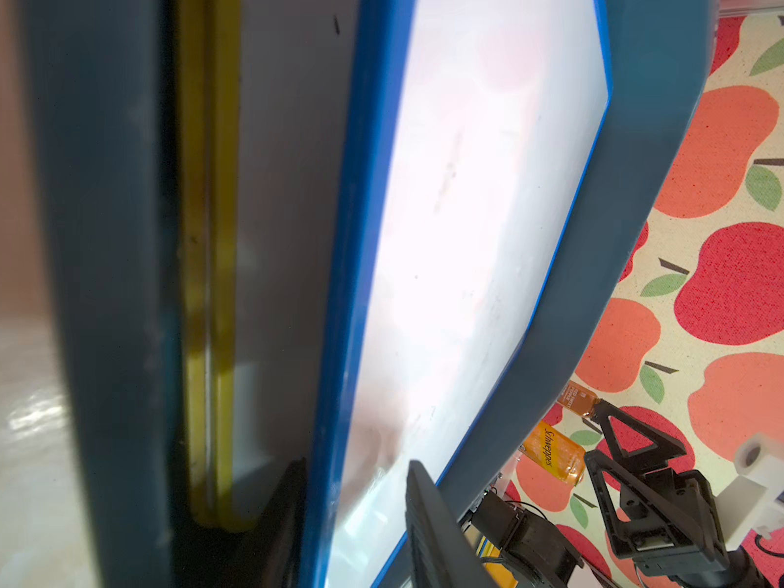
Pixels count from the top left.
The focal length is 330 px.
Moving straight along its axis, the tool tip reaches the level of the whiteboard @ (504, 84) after 0.027 m.
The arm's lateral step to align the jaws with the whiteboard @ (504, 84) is 0.034 m to the right.
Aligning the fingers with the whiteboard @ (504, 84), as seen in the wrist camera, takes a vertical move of 0.093 m up.
